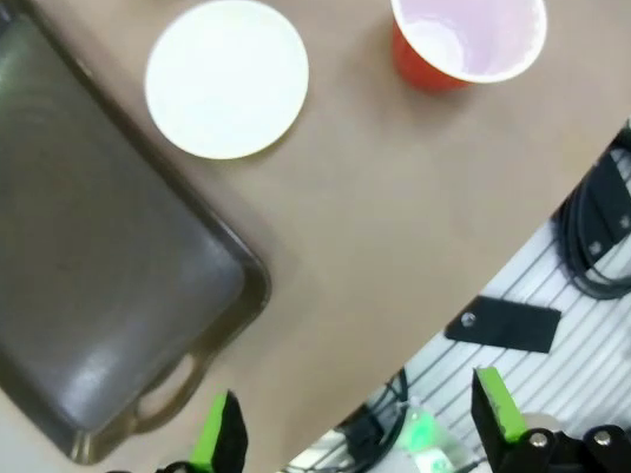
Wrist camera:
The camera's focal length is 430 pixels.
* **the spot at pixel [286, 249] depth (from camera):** 33.6 centimeters
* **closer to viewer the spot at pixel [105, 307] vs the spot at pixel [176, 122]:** the spot at pixel [176, 122]
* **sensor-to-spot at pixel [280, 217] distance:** 33.3 centimeters
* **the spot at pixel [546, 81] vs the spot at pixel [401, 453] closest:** the spot at pixel [546, 81]
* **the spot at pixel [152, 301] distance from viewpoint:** 33.8 centimeters
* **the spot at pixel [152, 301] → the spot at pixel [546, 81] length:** 38.7 centimeters
